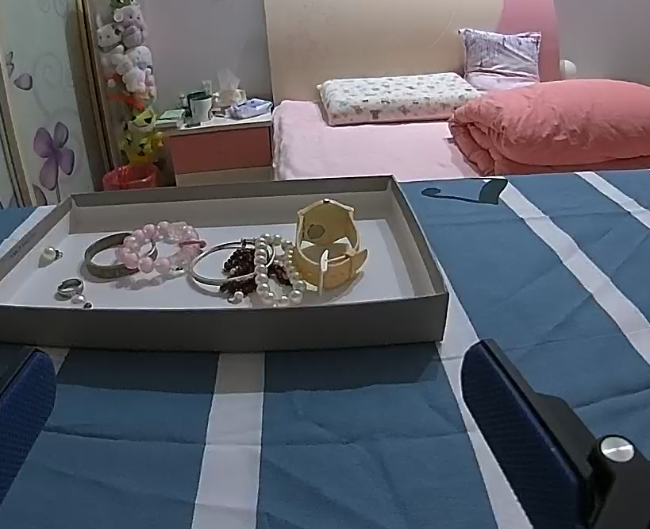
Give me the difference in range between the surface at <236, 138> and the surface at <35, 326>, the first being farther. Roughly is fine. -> 1707 millimeters
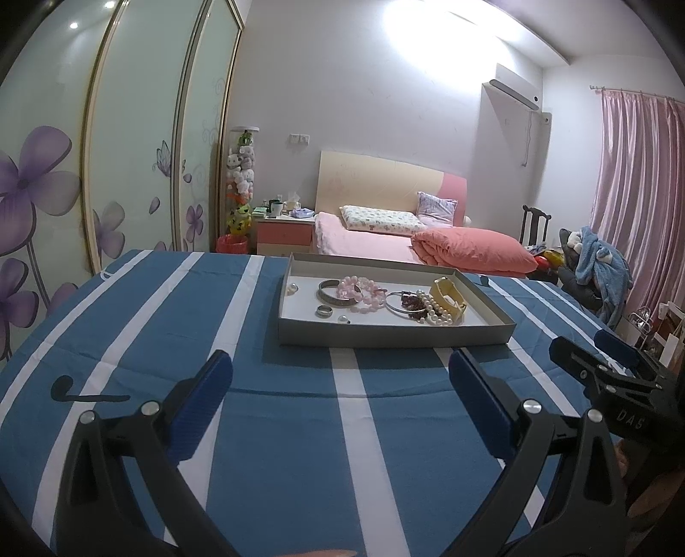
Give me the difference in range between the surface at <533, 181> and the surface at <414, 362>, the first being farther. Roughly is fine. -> 2182 millimeters
